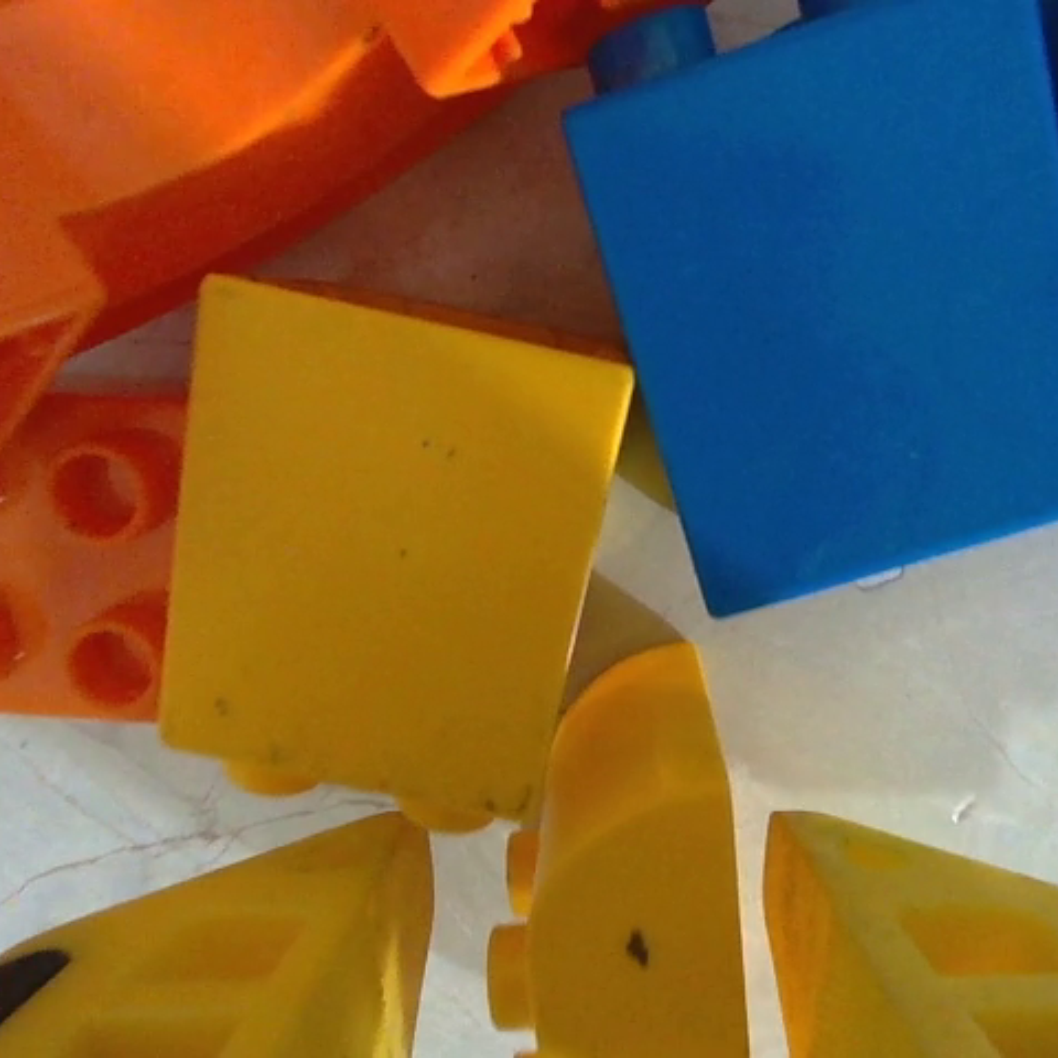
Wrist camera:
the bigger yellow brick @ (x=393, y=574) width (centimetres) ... 3
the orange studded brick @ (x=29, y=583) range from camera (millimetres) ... 78
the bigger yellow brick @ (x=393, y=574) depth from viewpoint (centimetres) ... 7
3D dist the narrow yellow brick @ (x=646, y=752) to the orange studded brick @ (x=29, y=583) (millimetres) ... 58
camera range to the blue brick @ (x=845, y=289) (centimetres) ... 6
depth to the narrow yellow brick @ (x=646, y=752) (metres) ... 0.08
